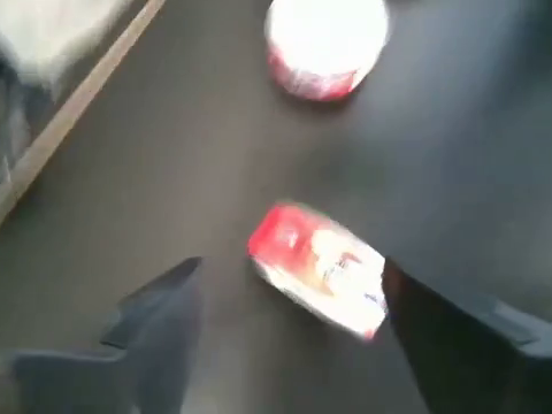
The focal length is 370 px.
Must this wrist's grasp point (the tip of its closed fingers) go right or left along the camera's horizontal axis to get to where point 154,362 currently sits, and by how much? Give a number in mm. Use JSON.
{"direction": "left", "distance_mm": 29}

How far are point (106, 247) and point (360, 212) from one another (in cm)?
18.1

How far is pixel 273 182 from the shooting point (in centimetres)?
27.4

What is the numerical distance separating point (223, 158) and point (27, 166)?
0.480 feet

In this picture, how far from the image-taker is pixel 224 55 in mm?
302

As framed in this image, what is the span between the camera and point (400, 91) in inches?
11.72

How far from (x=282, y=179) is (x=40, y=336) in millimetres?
195

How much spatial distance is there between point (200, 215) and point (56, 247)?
0.339 ft

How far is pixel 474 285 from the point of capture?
258 millimetres

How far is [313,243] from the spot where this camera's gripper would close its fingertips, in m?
0.081

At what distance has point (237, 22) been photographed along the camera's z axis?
31.1cm

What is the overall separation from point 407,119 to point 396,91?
0.025 m

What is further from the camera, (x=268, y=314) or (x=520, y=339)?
(x=268, y=314)

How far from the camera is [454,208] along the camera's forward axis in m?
0.273

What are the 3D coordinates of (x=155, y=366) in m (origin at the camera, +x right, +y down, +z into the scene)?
(-0.022, 0.029, 0.068)

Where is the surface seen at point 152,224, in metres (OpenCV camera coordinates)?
(-0.088, 0.013, 0.263)

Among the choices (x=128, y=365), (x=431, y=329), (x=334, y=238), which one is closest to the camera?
(x=128, y=365)

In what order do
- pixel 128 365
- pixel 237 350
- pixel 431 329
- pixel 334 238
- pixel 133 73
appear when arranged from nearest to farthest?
pixel 128 365 < pixel 431 329 < pixel 334 238 < pixel 237 350 < pixel 133 73

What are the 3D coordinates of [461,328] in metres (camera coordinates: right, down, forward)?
(0.035, 0.023, 0.072)

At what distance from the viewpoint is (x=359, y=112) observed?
29.2 cm

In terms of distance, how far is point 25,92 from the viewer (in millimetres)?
281

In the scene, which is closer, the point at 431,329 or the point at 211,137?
the point at 431,329

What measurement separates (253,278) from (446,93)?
20.8cm

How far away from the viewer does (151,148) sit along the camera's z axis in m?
0.278

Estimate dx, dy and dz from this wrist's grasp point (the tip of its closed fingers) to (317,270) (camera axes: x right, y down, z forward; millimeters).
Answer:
(14, 13, 75)

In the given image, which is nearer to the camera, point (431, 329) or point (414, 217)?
point (431, 329)

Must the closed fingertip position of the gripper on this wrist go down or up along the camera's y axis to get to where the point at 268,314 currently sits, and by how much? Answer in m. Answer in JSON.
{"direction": "down", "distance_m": 0.053}
